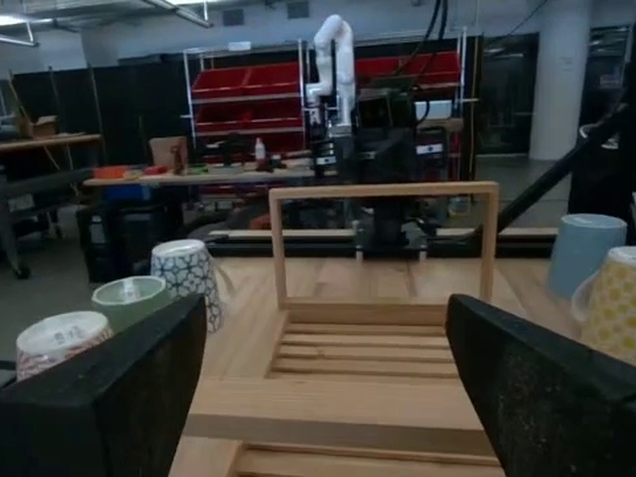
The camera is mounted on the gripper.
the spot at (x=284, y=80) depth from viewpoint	3.83 meters
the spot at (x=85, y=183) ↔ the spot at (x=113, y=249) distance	0.61 meters
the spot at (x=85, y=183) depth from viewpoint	3.27 meters
